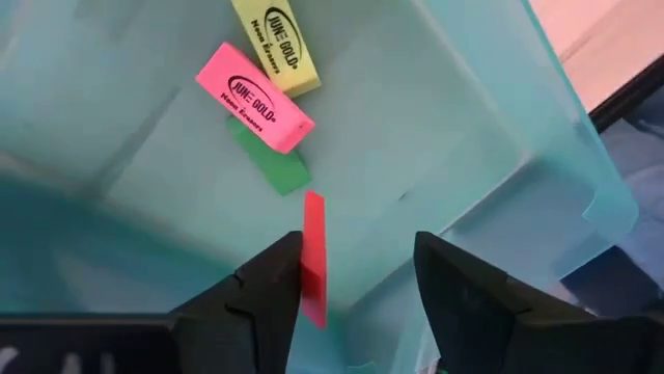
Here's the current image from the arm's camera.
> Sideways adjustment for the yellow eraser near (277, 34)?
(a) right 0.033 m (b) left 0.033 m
(b) left 0.033 m
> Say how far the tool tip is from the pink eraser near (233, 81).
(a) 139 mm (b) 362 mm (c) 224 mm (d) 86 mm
(d) 86 mm
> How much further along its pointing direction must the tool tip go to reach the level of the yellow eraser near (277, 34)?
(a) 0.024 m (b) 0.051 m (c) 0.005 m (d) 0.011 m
(b) 0.051 m
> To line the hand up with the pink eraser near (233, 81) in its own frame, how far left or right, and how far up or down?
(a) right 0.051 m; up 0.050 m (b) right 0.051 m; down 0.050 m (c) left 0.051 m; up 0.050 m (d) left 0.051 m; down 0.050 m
(c) left 0.051 m; up 0.050 m
